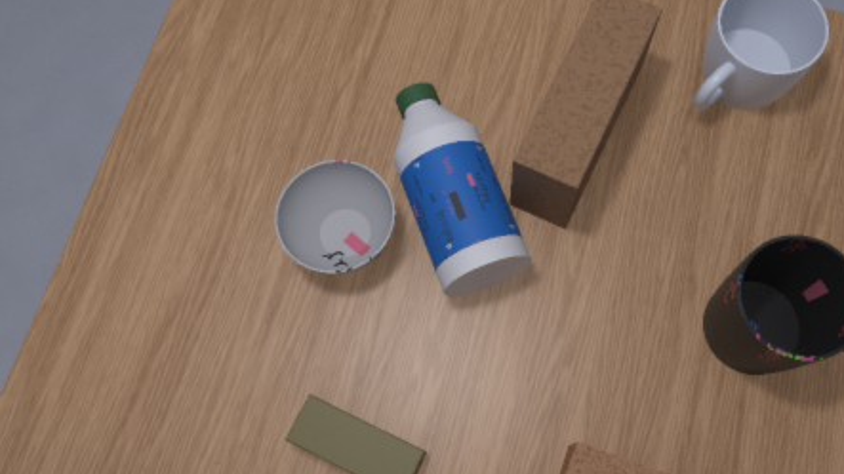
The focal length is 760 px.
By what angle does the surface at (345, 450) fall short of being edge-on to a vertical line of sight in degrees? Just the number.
90

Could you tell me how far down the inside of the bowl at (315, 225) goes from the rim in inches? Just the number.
1.5

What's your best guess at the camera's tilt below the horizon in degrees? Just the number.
71

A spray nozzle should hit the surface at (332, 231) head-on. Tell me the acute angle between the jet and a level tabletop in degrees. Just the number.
89

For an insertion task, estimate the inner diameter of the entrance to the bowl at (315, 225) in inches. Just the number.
3.1

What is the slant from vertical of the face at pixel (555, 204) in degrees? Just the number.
0

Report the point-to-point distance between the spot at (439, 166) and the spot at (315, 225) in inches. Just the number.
4.3

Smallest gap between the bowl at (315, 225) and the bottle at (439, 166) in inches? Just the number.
0.4

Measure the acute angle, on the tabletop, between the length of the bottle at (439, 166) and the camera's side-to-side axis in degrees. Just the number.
70

